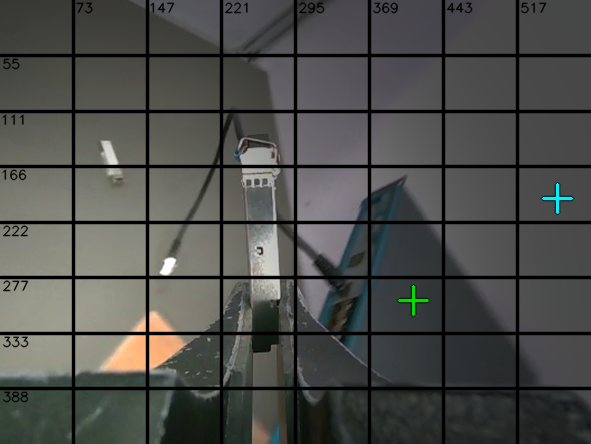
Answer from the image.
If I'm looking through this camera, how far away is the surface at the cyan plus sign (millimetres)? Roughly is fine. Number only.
521

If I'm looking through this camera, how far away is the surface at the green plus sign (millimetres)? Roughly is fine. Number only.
350

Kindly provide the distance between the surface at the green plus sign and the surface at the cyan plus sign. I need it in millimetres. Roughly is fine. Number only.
289

